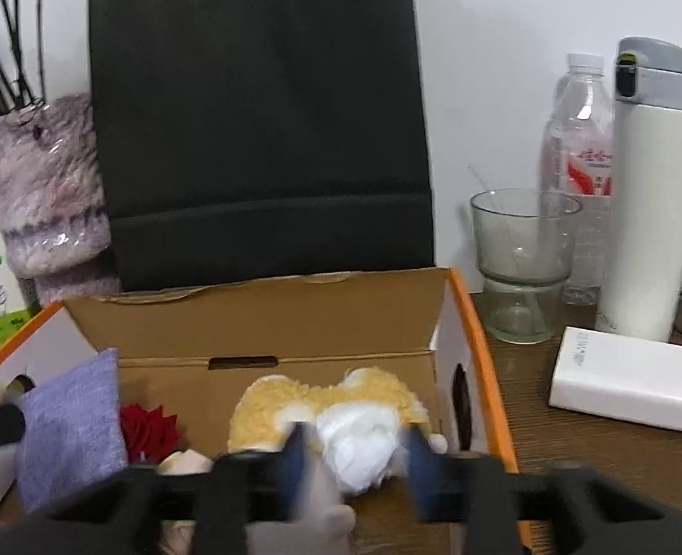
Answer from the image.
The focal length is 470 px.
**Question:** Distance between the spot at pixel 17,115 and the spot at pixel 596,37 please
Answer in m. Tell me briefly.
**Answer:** Close to 0.505 meters.

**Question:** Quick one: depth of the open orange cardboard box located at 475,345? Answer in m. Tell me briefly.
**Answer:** It's 0.228 meters away.

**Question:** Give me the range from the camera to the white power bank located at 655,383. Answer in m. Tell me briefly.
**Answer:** The depth is 0.240 meters.

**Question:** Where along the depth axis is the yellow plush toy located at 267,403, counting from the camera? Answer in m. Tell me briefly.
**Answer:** 0.222 meters from the camera.

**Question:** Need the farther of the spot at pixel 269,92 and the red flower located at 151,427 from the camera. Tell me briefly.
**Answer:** It's the spot at pixel 269,92.

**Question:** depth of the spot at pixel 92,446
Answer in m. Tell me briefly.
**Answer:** Its depth is about 0.233 meters.

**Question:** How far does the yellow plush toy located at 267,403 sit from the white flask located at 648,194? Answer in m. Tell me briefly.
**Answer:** Just about 0.268 meters.

